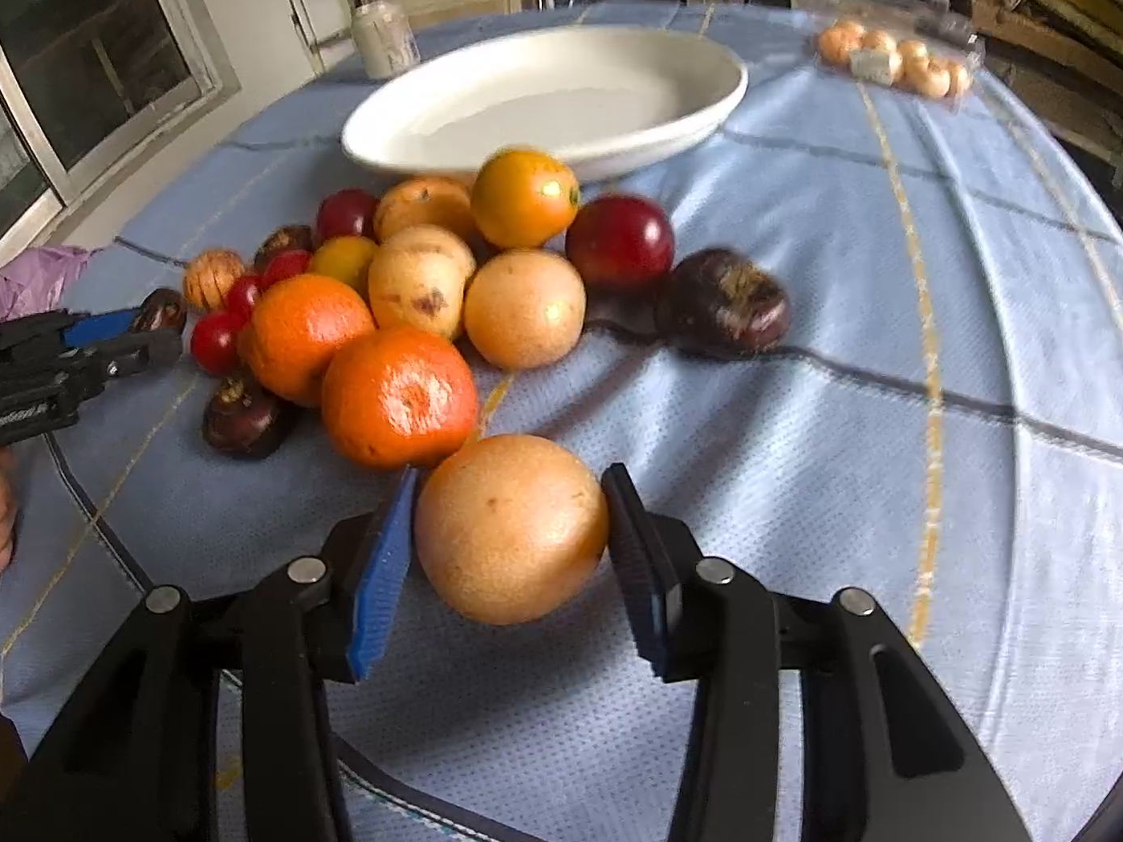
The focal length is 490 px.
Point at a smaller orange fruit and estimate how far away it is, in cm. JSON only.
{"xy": [522, 194], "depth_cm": 15.6}
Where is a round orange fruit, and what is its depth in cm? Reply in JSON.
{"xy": [397, 396], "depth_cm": 13.0}
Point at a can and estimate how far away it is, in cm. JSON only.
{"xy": [380, 24], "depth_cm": 42.8}
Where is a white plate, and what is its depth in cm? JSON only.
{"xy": [612, 99], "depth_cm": 29.2}
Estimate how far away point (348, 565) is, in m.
0.078
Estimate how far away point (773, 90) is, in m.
0.280
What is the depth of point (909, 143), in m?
0.215
